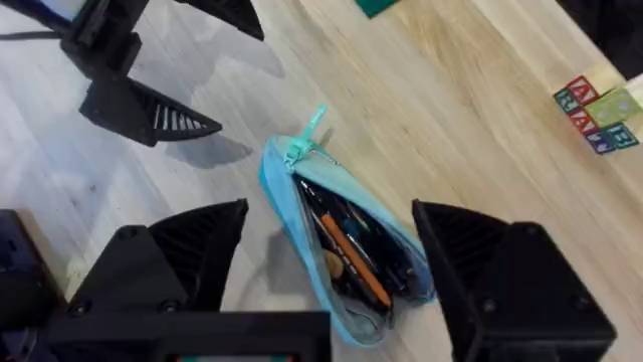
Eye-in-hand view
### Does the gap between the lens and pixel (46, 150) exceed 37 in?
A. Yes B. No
B. No

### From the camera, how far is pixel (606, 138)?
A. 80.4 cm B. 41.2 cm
B. 41.2 cm

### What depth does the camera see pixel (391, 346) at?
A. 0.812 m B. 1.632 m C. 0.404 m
C. 0.404 m

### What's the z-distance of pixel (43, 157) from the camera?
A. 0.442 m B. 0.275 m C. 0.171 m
A. 0.442 m

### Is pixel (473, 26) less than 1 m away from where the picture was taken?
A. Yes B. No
A. Yes

